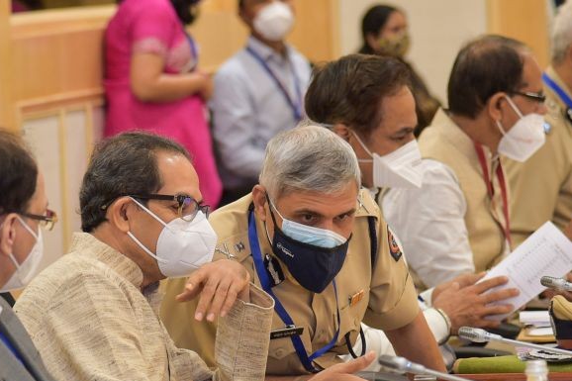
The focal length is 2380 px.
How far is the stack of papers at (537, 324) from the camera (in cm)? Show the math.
Endpoints: (519, 321), (550, 321)
Real size ≈ 9.0 cm
Size in pixels = 550 − 519 = 31 px
Depth = focal length × real size / size in pixels = 2380 × 9.0 / 31 = 691.0 cm
